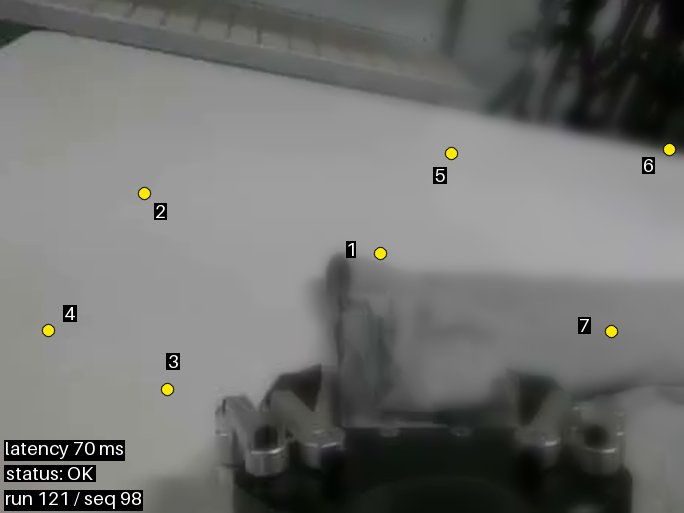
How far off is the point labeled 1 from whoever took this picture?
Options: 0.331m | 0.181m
0.331m
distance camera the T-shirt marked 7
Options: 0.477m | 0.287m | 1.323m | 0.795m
0.287m
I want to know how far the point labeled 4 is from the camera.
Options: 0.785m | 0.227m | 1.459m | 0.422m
0.227m
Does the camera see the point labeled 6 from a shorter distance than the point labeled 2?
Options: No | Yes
No
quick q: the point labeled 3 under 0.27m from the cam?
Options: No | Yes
Yes
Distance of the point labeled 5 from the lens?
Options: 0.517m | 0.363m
0.517m
